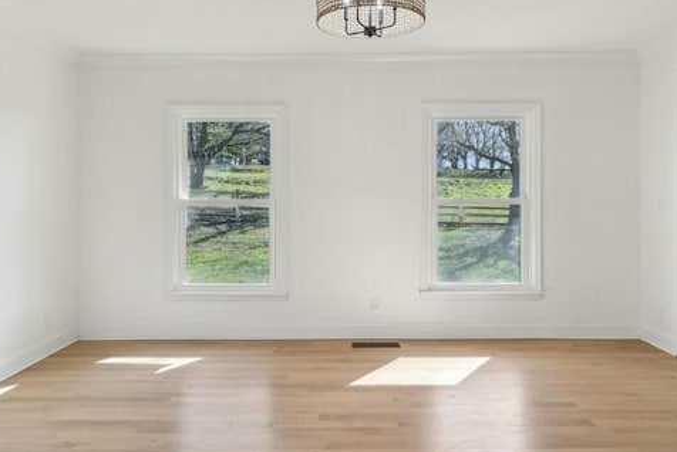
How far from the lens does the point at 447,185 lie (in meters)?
5.05

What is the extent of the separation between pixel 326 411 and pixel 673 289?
3.05 m

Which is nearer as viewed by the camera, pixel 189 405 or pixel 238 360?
pixel 189 405

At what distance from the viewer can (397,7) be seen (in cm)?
260

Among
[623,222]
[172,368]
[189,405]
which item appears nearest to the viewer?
[189,405]

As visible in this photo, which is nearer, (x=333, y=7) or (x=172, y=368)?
(x=333, y=7)

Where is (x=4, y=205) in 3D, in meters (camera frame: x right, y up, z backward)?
(-2.33, 0.15, -3.93)

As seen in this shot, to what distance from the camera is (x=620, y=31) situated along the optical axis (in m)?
4.24

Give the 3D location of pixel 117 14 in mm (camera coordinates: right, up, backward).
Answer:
(-1511, 1444, -3786)

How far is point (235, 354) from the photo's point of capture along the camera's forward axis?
4.53 meters

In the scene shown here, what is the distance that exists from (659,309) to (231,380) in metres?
3.54

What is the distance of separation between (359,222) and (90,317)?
2538 millimetres

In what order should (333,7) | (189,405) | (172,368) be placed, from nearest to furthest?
1. (333,7)
2. (189,405)
3. (172,368)

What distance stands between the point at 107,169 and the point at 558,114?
402cm

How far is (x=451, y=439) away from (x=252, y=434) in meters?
1.04

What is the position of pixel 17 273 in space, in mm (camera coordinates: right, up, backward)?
(-2333, -344, -4101)

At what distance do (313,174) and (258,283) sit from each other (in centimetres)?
112

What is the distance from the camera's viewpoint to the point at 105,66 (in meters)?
4.90

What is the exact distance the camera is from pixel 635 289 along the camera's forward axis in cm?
497

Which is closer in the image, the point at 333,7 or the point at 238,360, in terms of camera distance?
the point at 333,7

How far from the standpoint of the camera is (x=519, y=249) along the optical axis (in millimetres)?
5068

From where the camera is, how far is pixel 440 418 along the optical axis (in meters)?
3.20

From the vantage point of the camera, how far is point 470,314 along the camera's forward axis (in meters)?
5.02
